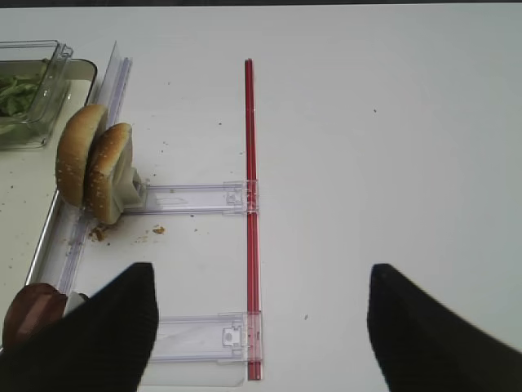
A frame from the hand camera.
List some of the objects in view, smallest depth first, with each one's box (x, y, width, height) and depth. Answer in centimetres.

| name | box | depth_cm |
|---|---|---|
| brown round food item | [2, 283, 65, 67] | 28.0 |
| bread bun | [55, 105, 53, 102] | 31.3 |
| bread bun | [86, 123, 51, 102] | 33.1 |
| red strip | [245, 59, 16, 322] | 35.5 |
| beige tray | [0, 60, 97, 257] | 41.9 |
| green lettuce | [0, 67, 45, 50] | 46.1 |
| clear plastic container | [0, 41, 73, 108] | 47.3 |

